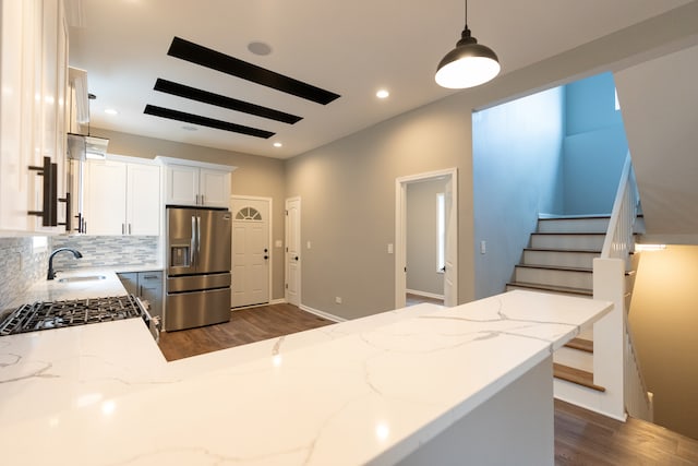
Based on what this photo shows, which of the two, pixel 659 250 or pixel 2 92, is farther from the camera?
pixel 659 250

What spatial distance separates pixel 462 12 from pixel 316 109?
211 cm

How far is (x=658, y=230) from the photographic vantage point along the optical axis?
11.5 ft

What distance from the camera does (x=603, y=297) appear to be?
2496 millimetres

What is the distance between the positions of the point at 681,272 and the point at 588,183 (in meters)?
1.76

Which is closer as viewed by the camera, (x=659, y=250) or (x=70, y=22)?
(x=70, y=22)

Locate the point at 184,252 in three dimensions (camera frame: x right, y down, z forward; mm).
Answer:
(-2328, 278, 4598)

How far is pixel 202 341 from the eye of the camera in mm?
4145

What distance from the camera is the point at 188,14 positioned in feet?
7.70

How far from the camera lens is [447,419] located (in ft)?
1.65

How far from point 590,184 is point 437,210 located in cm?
252

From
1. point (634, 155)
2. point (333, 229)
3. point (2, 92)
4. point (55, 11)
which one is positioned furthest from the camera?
point (333, 229)

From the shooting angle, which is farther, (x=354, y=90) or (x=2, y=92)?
(x=354, y=90)

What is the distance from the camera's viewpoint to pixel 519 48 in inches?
106

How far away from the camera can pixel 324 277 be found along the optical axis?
5.36 m

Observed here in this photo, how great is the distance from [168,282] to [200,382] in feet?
14.7

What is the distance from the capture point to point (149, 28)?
2.50 metres

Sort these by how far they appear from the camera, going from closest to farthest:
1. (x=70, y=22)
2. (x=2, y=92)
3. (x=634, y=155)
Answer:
(x=2, y=92) < (x=70, y=22) < (x=634, y=155)

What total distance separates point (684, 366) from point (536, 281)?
214 cm

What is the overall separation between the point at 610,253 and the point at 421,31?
2317mm

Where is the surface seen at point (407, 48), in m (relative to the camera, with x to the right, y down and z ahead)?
(0.49, -1.55, 2.72)

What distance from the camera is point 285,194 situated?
20.9 feet

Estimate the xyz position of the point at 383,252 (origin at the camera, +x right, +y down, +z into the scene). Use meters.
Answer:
(0.46, 0.26, 4.34)
